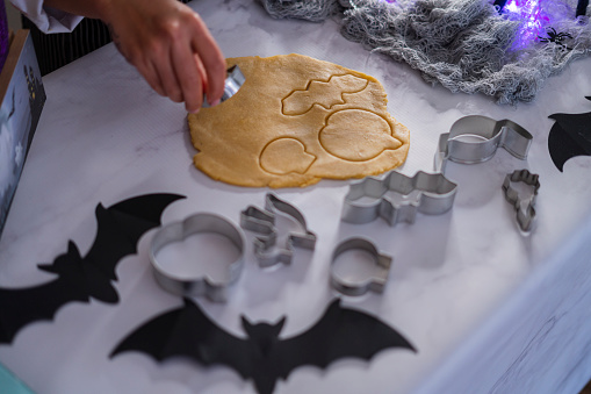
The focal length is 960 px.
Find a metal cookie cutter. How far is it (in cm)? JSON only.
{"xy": [408, 192], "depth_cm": 77.3}
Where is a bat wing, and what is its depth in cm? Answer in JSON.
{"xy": [189, 339], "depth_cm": 66.5}
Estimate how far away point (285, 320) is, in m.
0.679
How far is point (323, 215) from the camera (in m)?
0.749
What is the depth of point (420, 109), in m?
0.849
